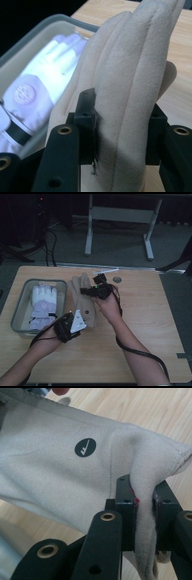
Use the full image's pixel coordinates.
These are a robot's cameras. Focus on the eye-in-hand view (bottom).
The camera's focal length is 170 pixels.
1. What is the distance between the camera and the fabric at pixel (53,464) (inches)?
5.8 inches.
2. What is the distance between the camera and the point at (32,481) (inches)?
5.9 inches.
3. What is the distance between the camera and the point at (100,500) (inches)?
5.0 inches.
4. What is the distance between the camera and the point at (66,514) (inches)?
5.3 inches.
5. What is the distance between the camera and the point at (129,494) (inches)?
3.3 inches.
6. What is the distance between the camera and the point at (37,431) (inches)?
6.4 inches.
